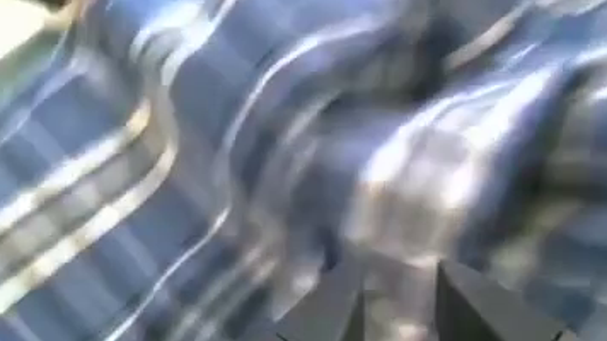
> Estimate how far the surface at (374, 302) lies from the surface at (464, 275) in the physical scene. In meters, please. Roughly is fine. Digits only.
0.08
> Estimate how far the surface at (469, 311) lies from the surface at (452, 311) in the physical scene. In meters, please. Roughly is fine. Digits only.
0.01
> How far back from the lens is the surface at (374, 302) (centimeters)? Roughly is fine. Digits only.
17
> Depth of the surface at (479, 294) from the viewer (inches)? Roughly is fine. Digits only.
3
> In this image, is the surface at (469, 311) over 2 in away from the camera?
yep
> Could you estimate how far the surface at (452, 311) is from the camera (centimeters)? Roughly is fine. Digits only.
9
